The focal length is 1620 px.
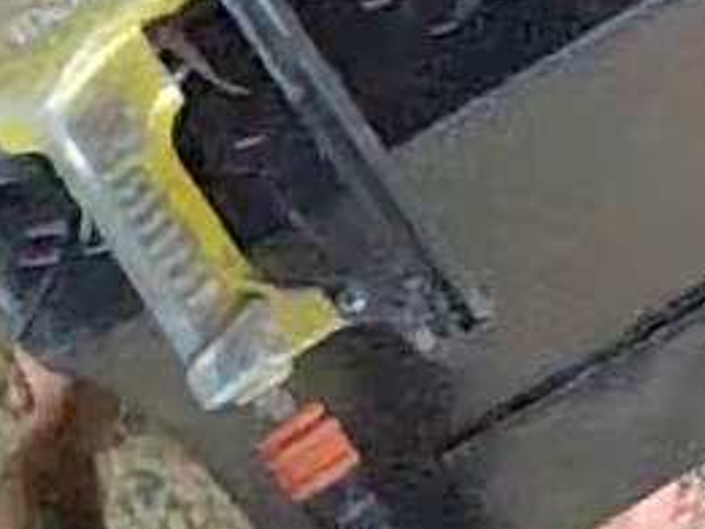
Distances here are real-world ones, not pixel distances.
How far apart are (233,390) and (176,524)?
91.9cm

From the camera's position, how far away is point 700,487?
4.880ft

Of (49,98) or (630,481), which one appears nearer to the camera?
(49,98)

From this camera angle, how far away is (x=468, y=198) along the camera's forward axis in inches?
40.38

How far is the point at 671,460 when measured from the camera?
119.3 cm

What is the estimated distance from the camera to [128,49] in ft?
1.855

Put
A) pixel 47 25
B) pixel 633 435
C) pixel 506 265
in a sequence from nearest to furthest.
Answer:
pixel 47 25 → pixel 506 265 → pixel 633 435

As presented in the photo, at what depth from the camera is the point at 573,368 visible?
108.6 cm

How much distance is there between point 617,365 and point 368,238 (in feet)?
1.850

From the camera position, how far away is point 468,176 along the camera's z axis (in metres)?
1.026

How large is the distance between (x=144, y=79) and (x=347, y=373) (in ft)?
1.612

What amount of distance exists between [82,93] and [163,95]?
2.9cm

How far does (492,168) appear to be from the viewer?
3.352 feet

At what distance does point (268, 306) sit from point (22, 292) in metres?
0.103

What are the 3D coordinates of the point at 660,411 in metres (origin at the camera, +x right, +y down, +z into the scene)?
(0.216, 0.103, 1.142)

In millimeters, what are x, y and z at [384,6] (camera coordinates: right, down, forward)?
(12, -96, 600)

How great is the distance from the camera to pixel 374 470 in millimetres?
1074

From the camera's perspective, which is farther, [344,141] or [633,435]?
[633,435]

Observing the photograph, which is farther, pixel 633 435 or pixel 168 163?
pixel 633 435

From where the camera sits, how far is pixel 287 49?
1.866 feet

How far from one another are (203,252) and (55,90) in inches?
3.03

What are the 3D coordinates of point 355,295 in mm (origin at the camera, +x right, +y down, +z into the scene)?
(1, 11, 566)

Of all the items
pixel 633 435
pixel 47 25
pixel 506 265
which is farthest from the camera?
pixel 633 435
